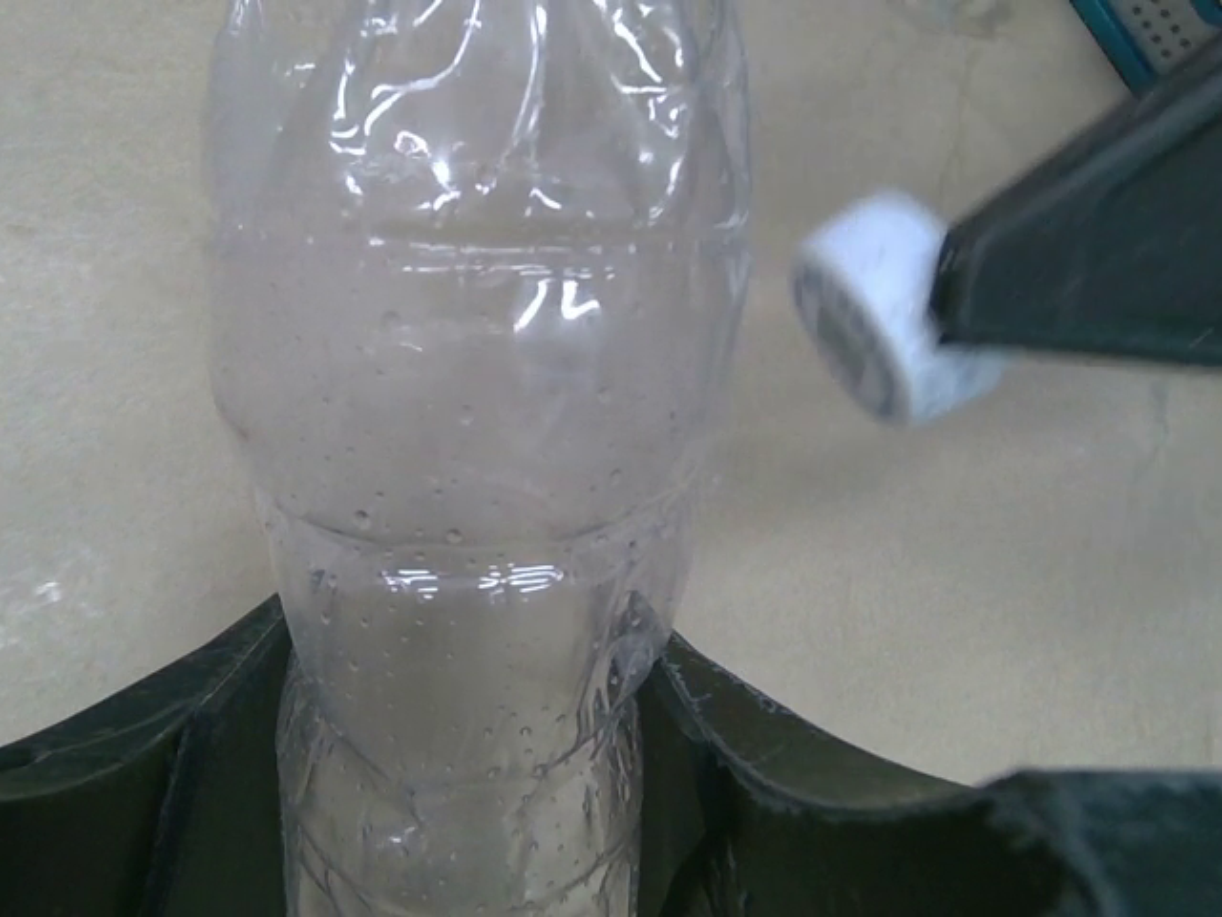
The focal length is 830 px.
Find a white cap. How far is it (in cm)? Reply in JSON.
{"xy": [863, 266], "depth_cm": 10.3}
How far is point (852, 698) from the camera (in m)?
0.206
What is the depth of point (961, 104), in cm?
23.0
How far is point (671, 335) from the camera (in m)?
0.200
